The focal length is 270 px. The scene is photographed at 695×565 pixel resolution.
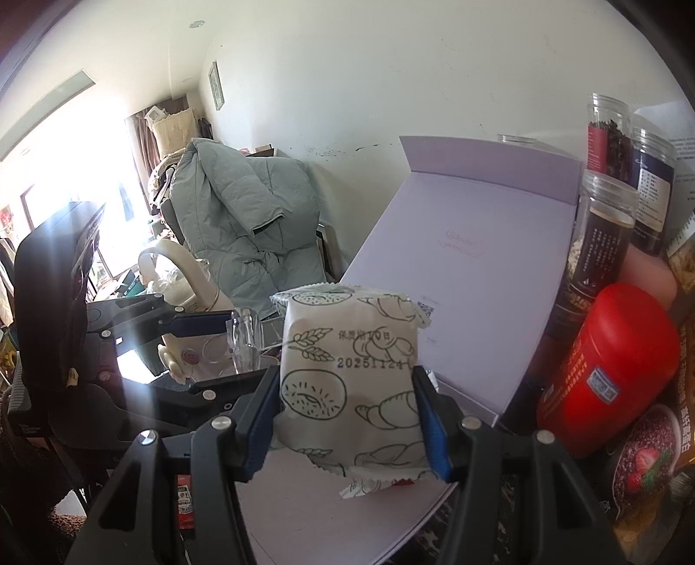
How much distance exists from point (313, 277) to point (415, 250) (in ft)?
2.150

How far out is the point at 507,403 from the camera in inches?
6.94

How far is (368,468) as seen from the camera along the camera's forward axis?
8.5cm

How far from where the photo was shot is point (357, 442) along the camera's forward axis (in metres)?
0.088

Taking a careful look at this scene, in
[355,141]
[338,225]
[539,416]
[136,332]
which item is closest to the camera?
[136,332]

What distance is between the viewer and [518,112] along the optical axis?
0.249 m

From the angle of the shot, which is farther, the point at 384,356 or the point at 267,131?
the point at 267,131

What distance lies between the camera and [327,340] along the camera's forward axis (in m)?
0.106

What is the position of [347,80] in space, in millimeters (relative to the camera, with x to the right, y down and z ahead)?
(5, -536, 484)

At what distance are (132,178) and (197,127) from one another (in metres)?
1.176

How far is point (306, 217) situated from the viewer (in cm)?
84.9

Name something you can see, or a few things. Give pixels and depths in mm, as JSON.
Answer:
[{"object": "bread pack", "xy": [347, 374], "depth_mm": 98}]

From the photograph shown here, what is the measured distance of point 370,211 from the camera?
0.692m

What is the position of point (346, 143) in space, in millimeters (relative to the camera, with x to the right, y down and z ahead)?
(3, -420, 625)

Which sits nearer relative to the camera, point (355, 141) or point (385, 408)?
point (385, 408)

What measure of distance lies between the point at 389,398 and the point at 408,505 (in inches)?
6.76

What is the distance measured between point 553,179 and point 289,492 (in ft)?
1.338

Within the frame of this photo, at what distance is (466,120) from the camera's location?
332 mm
